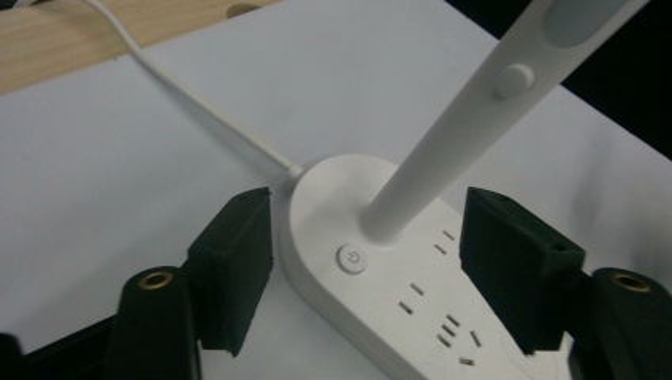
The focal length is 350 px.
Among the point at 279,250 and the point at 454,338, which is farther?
the point at 279,250

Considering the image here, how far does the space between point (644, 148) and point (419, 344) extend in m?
0.439

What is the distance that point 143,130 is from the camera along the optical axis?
21.0cm

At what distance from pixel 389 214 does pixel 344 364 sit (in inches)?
3.22

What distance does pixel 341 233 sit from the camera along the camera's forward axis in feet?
0.597

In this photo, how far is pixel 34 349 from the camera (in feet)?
0.463

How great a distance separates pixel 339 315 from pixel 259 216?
4.06 inches

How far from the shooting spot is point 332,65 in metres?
0.305

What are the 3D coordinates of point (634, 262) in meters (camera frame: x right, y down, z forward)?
(0.260, 0.063, 0.297)

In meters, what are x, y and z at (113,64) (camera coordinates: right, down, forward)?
(-0.150, -0.085, 0.230)

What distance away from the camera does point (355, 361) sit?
0.179 m

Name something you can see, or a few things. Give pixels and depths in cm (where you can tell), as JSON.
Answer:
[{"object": "round power button", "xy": [352, 258], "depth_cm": 17.4}, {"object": "white cord", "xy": [197, 102]}]

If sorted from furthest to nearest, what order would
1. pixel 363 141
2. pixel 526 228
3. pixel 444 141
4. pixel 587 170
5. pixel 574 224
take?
pixel 587 170
pixel 574 224
pixel 363 141
pixel 444 141
pixel 526 228

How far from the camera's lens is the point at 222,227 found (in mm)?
78

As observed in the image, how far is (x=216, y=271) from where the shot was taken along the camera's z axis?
2.68 inches

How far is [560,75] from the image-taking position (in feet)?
0.322

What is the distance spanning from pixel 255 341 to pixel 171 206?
0.086 meters

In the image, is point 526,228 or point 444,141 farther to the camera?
point 444,141
